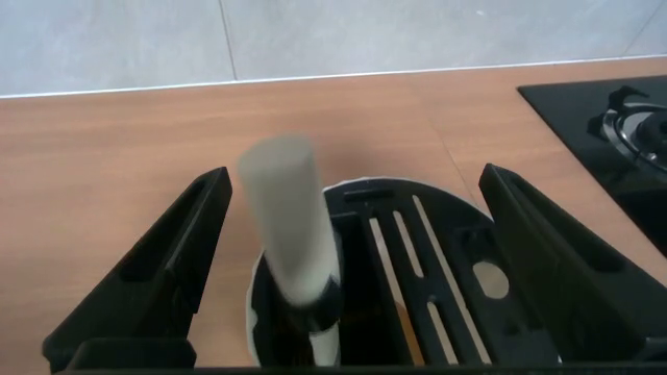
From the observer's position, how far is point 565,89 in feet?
2.150

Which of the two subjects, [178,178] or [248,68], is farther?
[248,68]

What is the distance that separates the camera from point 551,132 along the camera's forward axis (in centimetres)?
57.0

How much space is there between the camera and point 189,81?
585mm

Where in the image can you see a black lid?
(465,240)

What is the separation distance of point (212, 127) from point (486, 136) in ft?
1.434

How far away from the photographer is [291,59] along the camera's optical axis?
0.602 m

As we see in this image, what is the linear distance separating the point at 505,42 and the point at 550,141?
0.238m

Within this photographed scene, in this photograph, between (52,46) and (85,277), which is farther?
(52,46)

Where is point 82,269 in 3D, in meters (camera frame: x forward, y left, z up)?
(0.370, 0.274, -0.086)

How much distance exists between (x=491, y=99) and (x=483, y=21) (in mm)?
146

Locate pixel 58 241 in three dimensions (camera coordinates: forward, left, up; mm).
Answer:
(389, 316, -58)

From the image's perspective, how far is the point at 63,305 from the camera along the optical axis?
0.345 meters

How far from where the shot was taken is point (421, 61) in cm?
65.9

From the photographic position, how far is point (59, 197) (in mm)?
425

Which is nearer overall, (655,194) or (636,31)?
(655,194)

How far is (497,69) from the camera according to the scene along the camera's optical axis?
27.28 inches

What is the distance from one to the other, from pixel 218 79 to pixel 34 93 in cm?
29.0
